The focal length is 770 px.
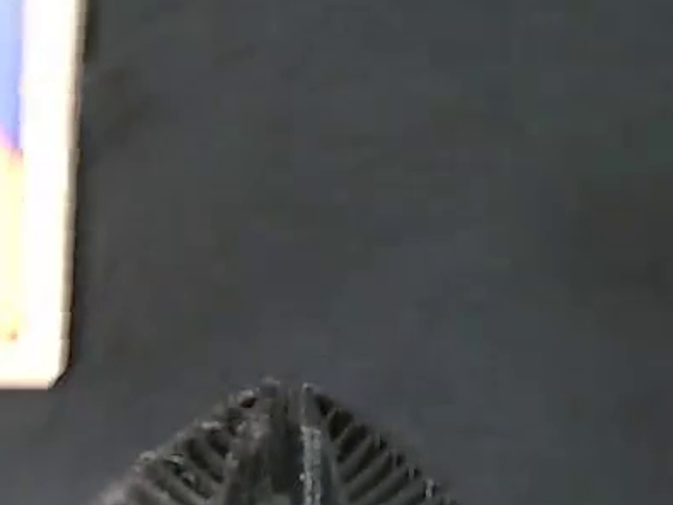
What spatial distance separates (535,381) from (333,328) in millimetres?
67

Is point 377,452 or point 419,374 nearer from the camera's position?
point 377,452

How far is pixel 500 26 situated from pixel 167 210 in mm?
113

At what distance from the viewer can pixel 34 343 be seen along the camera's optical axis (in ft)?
0.727

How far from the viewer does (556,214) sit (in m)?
0.241

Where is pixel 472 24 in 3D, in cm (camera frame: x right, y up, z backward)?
(4.1, 6.8, -23.6)

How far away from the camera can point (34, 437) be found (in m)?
0.227

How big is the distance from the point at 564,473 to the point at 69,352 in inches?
6.24

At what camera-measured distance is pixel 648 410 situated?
0.809 feet

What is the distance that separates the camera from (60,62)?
0.218 meters

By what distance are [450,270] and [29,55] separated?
0.443ft

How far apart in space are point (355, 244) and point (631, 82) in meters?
0.098

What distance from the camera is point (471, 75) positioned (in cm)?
23.7

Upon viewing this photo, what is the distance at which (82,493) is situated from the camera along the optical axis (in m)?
0.229

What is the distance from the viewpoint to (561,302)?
0.242 meters

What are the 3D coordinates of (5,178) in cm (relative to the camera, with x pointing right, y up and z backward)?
(-9.2, 2.1, -21.9)

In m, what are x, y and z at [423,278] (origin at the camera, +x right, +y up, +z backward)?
(0.027, -0.008, -0.238)

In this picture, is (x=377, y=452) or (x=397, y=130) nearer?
(x=377, y=452)

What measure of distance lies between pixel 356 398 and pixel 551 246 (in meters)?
0.077

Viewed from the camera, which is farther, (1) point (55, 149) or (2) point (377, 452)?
(1) point (55, 149)

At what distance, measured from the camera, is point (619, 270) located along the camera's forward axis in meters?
0.244
